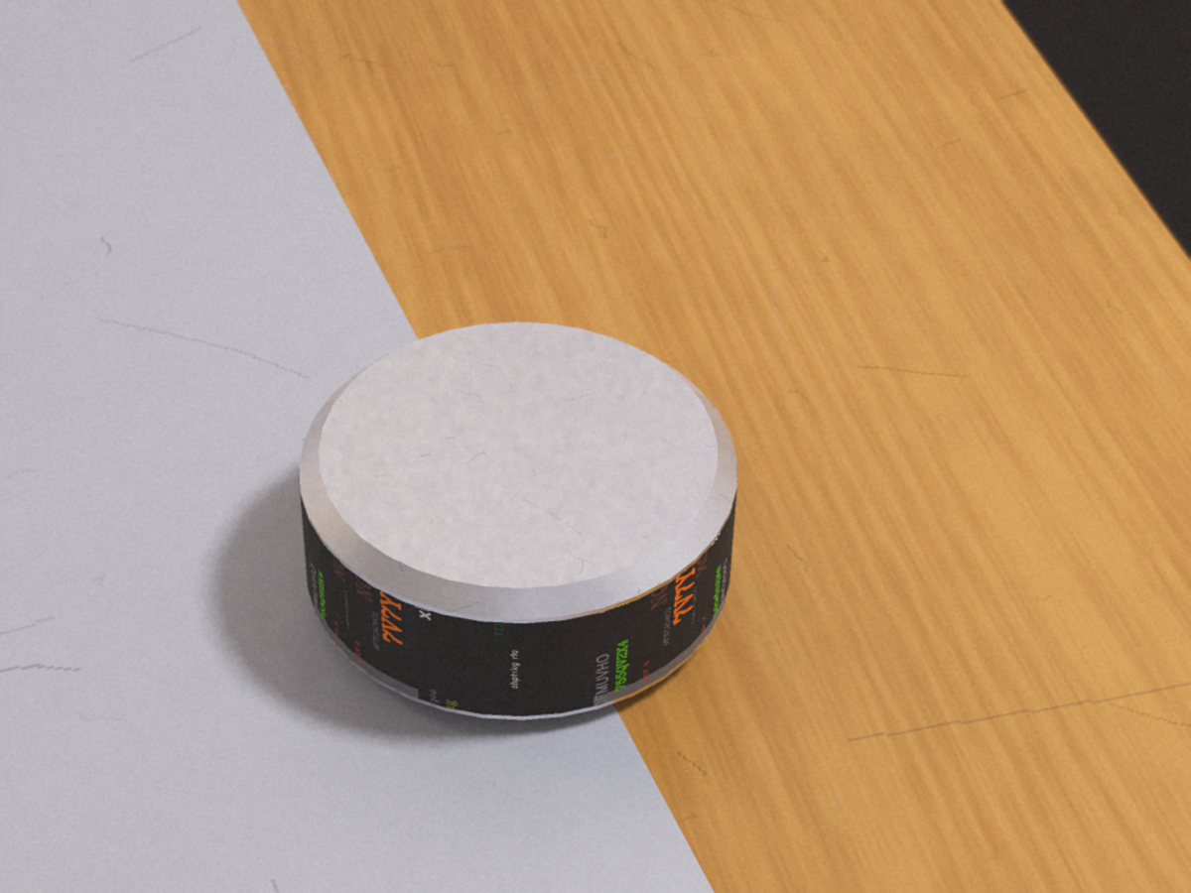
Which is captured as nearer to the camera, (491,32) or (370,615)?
(370,615)

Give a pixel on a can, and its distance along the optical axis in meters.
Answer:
[518, 520], 0.474 meters

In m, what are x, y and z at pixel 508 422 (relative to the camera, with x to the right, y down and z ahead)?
(-0.017, -0.005, 0.494)

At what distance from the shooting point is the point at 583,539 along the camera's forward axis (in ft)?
1.543

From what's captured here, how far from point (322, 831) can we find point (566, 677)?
5.3 centimetres

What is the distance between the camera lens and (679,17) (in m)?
0.671

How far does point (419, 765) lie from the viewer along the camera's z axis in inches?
18.67

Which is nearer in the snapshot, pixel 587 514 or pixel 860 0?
pixel 587 514

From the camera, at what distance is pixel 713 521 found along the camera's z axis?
478mm

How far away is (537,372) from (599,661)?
0.216 feet

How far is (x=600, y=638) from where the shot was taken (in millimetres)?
468

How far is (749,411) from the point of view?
0.552 meters

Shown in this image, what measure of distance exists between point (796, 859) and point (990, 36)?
28.5 centimetres

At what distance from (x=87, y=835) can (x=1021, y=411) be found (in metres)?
0.222

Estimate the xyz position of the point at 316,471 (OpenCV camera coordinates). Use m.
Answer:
(-0.053, 0.005, 0.484)

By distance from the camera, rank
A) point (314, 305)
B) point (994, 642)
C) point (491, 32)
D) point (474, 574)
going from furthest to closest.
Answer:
point (491, 32)
point (314, 305)
point (994, 642)
point (474, 574)

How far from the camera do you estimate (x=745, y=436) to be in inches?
21.50

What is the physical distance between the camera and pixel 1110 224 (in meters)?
0.606
